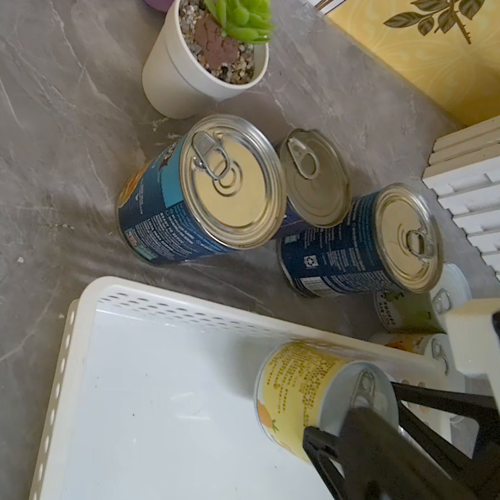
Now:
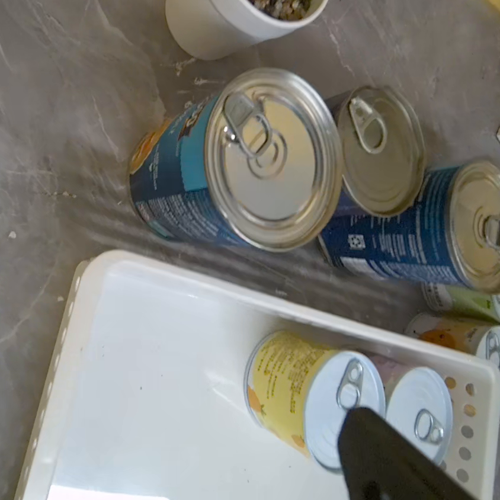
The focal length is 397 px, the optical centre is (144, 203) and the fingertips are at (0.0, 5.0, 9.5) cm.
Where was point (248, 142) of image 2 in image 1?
[212, 168]
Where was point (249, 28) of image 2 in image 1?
[208, 90]
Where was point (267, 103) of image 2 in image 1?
[224, 140]
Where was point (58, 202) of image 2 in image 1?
[59, 232]
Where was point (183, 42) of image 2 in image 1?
[157, 104]
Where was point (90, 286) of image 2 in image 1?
[88, 304]
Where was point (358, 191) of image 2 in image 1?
[301, 207]
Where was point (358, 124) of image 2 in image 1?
[295, 157]
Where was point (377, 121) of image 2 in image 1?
[310, 154]
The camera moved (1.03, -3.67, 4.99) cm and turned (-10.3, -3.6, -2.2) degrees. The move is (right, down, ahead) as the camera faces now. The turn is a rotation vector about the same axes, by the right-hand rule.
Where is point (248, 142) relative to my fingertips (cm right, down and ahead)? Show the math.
Match in image 1: (212, 168)
Lens distortion: small
Without the rotation = (212, 168) rotated by (10.3, 3.6, 2.2) degrees = (243, 96)
Parallax in y = 96 − 142 = -46 px
Pixels from centre = 96 − 203 = -107 px
Depth = (focal length × move down − pixels from centre × move ahead) / parallax = (397 × (-3.67) − (-107) × 4.99) / (-46) = (-1456.99 − (-533.93)) / (-46) = -923.06 / (-46) = 20.1 cm
Right of the camera ≈ 5.2 cm
Down from the camera ≈ -2.9 cm
Offset = (right, down, depth) − fingertips = (5.2, -2.9, 20.1) − (0.0, 5.0, 9.5) = (5.2, -7.9, 10.6) cm
Would closing now pinch that exact spot? no
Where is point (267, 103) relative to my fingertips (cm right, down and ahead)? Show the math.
Match in image 1: (224, 140)
Lens distortion: small
Without the rotation = (224, 140) rotated by (10.3, 3.6, 2.2) degrees = (259, 66)
Parallax in y = 66 − 103 = -37 px
Pixels from centre = 66 − 203 = -137 px
Depth = (focal length × move down − pixels from centre × move ahead) / parallax = (397 × (-3.67) − (-137) × 4.99) / (-37) = (-1456.99 − (-683.63)) / (-37) = -773.36 / (-37) = 20.9 cm
Right of the camera ≈ 6.5 cm
Down from the camera ≈ -4.9 cm
Offset = (right, down, depth) − fingertips = (6.5, -4.9, 20.9) − (0.0, 5.0, 9.5) = (6.5, -9.9, 11.4) cm
Would closing now pinch that exact spot? no
